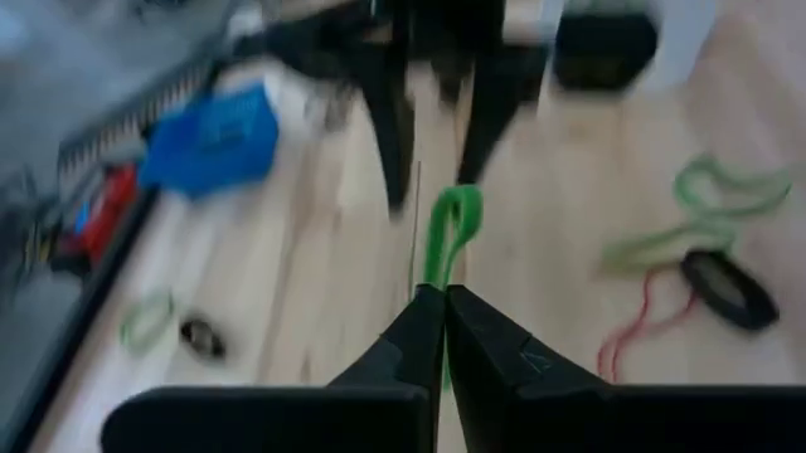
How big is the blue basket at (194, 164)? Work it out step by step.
Real size ≈ 15.8 cm
Opposite edges: (144, 163), (276, 127)
Size in the image = √((276 − 144)² + (163 − 127)²) = 137 px
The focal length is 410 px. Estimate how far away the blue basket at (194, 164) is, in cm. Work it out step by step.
Distance from the camera = focal length × real size ÷ size in the image = 410 × 15.8 ÷ 137 = 47.3 cm
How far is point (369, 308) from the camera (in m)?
0.327
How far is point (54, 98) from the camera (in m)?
3.425
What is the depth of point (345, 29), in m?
0.203
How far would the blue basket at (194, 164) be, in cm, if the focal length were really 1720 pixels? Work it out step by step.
Distance from the camera = focal length × real size ÷ size in the image = 1720 × 15.8 ÷ 137 = 198.4 cm
